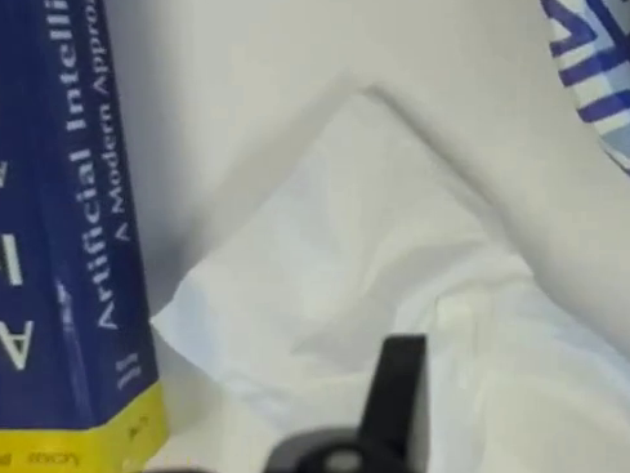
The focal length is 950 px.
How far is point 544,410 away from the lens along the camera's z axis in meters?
0.30

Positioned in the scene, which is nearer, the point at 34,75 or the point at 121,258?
the point at 34,75

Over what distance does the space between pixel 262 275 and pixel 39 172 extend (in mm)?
74

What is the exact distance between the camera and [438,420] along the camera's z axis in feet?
1.03

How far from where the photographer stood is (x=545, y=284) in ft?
0.96

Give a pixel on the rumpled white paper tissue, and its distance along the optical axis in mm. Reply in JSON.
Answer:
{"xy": [497, 349], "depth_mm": 302}

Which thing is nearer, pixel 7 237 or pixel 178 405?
pixel 7 237

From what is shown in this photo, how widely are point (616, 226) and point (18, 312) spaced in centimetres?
18.0

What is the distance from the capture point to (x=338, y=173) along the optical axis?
12.03 inches

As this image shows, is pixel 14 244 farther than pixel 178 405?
No

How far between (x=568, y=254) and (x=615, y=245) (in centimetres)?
1.5

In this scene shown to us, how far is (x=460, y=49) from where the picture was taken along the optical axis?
0.935 ft

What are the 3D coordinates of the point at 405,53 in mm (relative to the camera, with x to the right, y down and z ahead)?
(28, -56, 291)

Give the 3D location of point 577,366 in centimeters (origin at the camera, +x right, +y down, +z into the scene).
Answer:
(8.4, 4.2, 29.5)

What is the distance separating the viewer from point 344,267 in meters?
0.31

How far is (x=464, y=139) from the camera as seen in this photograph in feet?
0.96

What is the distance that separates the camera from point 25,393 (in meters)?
0.31
